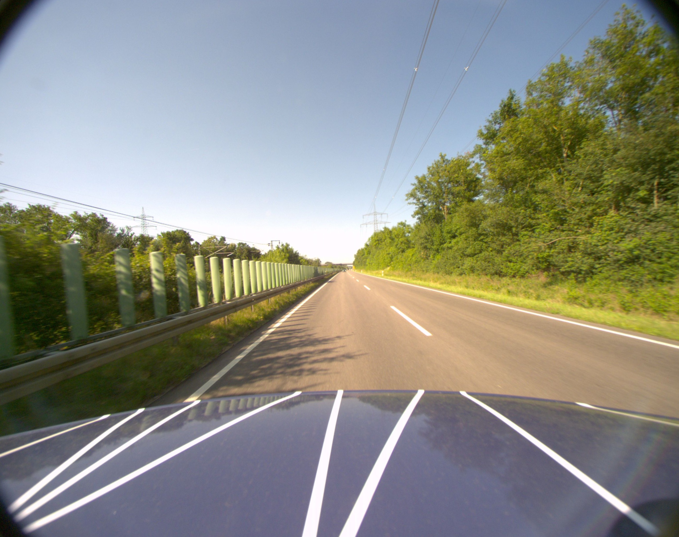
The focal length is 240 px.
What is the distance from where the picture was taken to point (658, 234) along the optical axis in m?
7.62

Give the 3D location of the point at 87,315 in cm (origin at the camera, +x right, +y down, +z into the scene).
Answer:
(-502, 87, 472)

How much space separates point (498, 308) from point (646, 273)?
4.31 meters

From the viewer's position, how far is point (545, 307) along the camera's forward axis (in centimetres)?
888

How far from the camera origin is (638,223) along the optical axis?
8.40 meters

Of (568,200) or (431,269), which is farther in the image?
(431,269)

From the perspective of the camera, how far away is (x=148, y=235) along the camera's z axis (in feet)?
168

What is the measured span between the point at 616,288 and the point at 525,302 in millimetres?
2767

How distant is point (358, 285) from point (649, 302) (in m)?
17.3

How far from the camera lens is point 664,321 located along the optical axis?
5963mm

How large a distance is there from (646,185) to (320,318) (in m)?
12.3

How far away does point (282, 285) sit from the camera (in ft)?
42.2

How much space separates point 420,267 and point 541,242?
19567 mm

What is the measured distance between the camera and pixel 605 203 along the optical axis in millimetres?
9357

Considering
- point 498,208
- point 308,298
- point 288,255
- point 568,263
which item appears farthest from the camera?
point 288,255

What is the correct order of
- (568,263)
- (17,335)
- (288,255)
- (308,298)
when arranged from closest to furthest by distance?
(17,335), (568,263), (308,298), (288,255)

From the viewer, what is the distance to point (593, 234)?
9699 millimetres

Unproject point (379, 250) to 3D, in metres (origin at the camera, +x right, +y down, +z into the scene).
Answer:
(11.59, -6.39, 71.85)

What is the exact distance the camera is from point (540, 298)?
9858 millimetres

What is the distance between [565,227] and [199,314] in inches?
626

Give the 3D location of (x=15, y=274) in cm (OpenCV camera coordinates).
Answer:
(-573, 5, 420)

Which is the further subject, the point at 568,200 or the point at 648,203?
the point at 568,200
